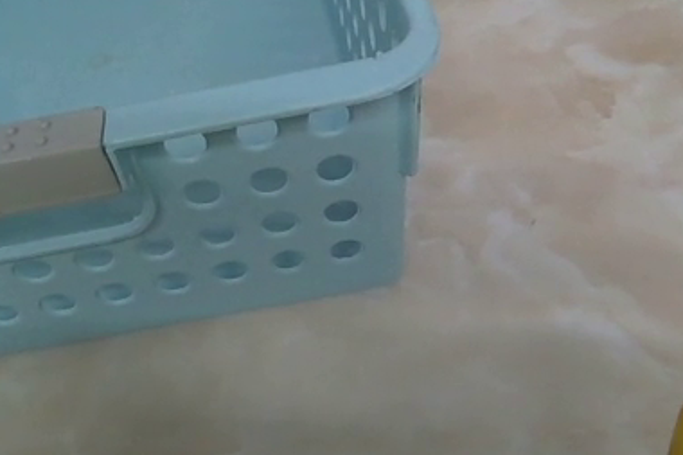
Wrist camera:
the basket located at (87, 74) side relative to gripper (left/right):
left
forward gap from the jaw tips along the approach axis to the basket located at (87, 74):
19.7 centimetres
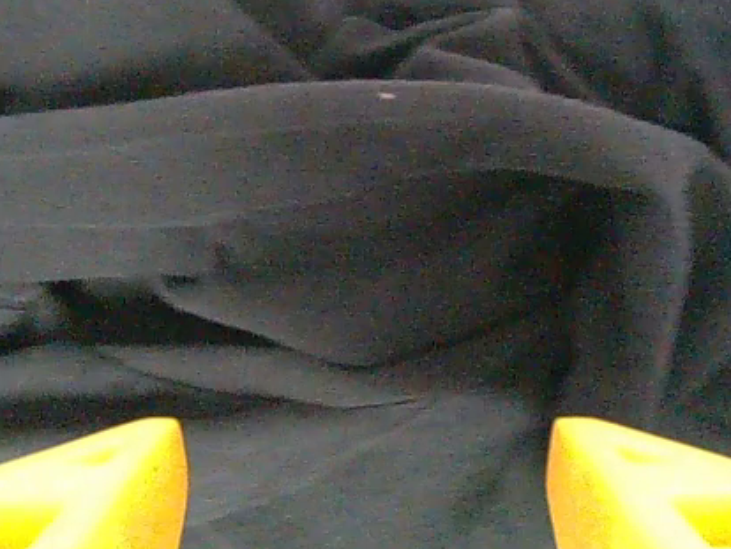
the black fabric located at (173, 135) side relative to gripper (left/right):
left
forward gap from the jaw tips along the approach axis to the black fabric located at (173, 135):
7.1 centimetres
